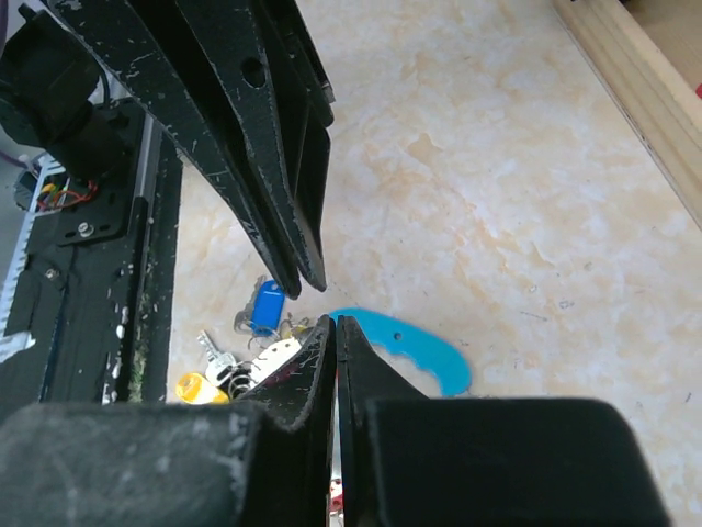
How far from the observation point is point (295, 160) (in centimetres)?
15.9

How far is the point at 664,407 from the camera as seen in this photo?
273 millimetres

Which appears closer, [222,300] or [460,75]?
[222,300]

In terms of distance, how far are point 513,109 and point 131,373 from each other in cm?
42.1

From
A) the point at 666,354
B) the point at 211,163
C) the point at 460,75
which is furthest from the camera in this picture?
the point at 460,75

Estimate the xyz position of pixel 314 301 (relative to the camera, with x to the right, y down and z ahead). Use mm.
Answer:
(-30, 28, 349)

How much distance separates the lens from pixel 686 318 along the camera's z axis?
297 millimetres

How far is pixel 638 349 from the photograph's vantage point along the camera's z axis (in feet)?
0.96

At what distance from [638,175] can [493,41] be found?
0.715ft

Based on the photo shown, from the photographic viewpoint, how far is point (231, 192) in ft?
0.51

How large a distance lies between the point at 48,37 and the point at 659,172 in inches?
20.16

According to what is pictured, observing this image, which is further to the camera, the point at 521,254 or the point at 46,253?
the point at 46,253

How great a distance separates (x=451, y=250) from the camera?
351 mm

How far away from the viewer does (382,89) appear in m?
0.46

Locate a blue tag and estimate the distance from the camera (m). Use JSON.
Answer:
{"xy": [265, 305], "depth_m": 0.350}

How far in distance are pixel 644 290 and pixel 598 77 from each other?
0.23 meters

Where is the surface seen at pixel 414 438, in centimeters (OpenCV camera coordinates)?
(0.5, 1.3, 3.2)

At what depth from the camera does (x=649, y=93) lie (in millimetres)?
349
